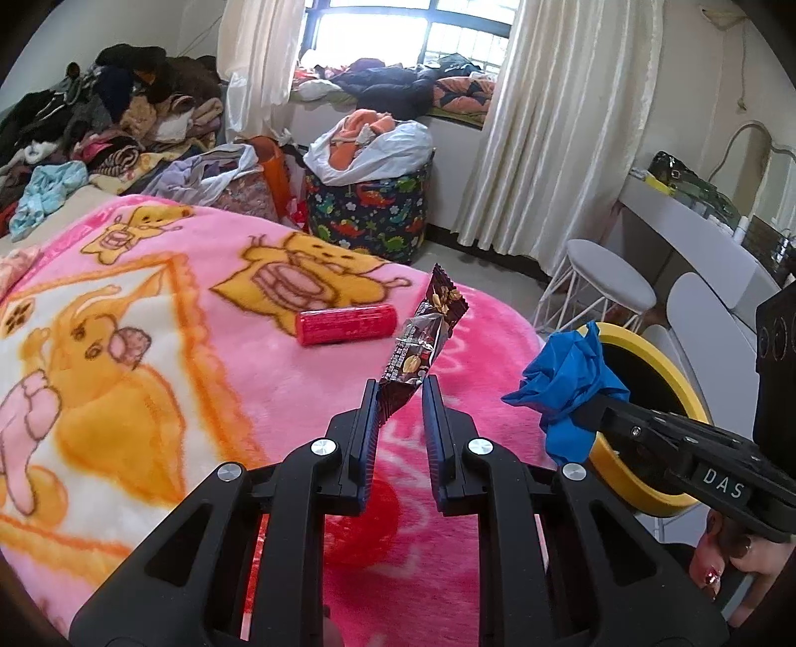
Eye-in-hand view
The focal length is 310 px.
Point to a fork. Not in frame
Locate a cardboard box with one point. Cardboard box not visible
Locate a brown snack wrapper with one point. (423, 339)
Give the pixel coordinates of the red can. (346, 325)
